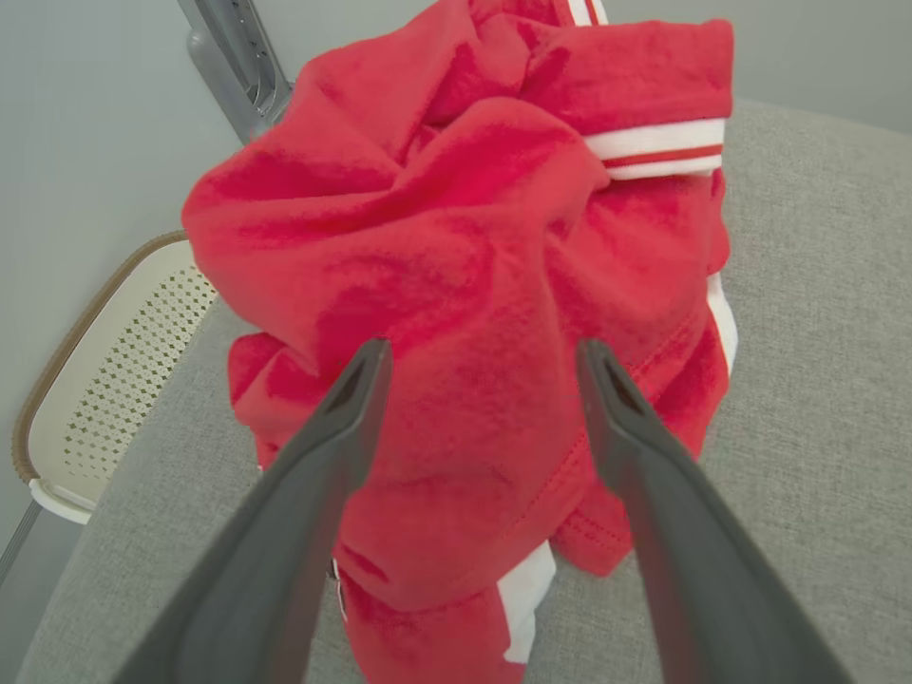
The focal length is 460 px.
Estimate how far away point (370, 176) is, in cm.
13.1
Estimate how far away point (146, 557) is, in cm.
19.1
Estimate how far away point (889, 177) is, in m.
0.259
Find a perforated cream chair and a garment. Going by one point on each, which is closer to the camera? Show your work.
Perforated cream chair: at (121, 370), depth ≈ 50.2 cm
Garment: at (464, 275), depth ≈ 11.4 cm
Comparison: 11.4 < 50.2
Closer to the camera: garment
